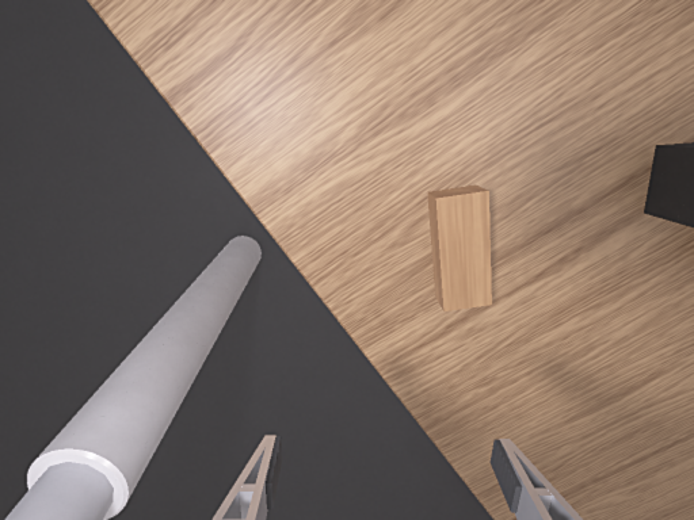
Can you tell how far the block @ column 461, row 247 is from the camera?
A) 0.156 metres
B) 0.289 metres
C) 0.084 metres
B
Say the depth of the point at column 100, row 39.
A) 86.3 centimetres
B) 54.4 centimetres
A
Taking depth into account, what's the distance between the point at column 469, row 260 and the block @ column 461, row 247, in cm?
1.3 centimetres
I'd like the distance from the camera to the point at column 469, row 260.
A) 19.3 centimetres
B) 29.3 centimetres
B
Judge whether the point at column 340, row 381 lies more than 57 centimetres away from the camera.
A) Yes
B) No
A
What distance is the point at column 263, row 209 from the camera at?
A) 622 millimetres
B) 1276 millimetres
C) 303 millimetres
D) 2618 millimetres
C
